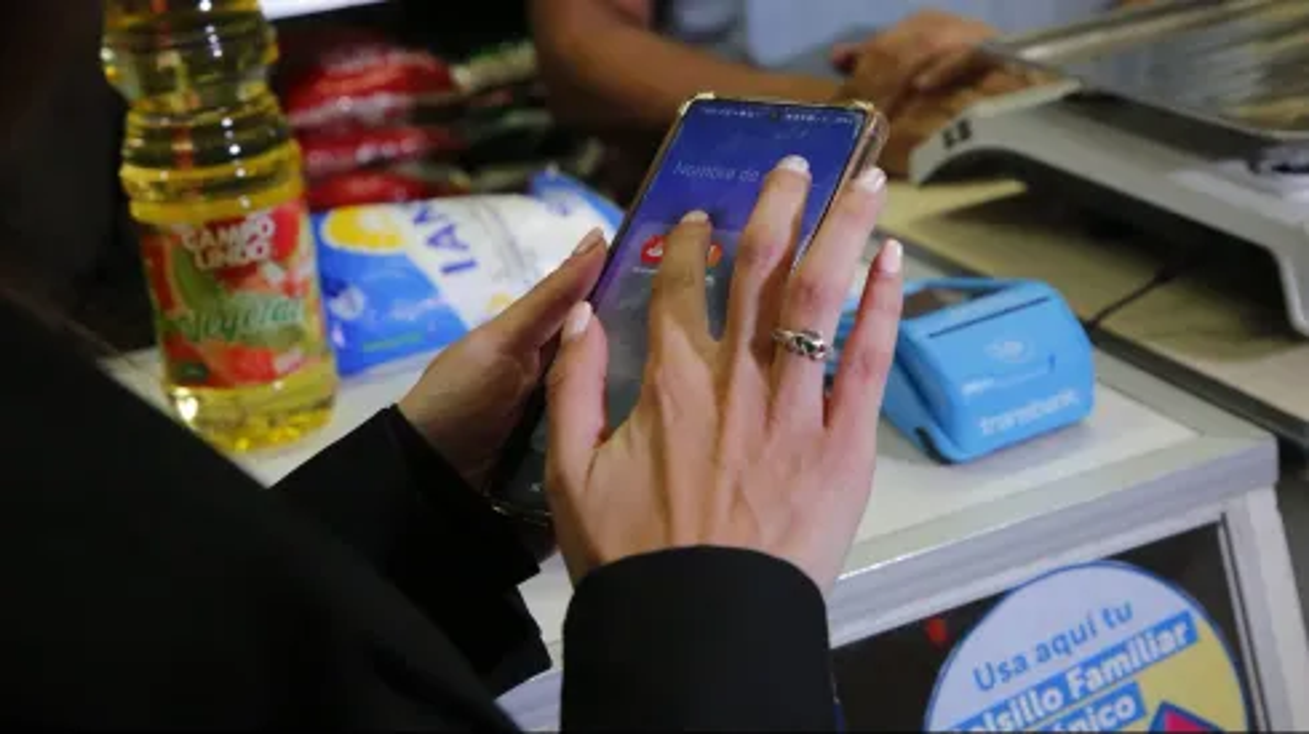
| the blue plastic device width (real) | 7.5 centimeters |
| depth to the smartphone | 84.5 centimeters |
| the smartphone major axis length | 19.1 centimeters |
| camera-to-blue plastic device distance | 96.5 centimeters |
